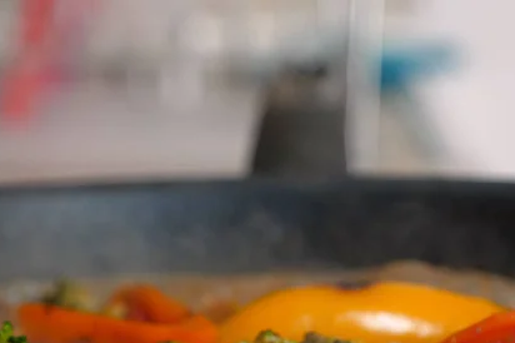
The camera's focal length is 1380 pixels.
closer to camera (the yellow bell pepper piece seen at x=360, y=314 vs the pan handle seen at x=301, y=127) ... yellow bell pepper piece
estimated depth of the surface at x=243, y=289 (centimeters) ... 44.0
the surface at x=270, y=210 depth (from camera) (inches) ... 17.7
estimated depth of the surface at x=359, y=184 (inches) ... 17.6
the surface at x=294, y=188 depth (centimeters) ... 44.7
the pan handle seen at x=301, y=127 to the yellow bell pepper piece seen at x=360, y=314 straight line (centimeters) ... 18.5
